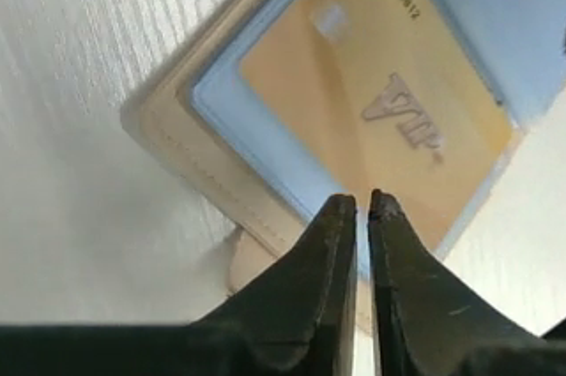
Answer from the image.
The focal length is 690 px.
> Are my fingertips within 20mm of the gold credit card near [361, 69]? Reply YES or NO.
NO
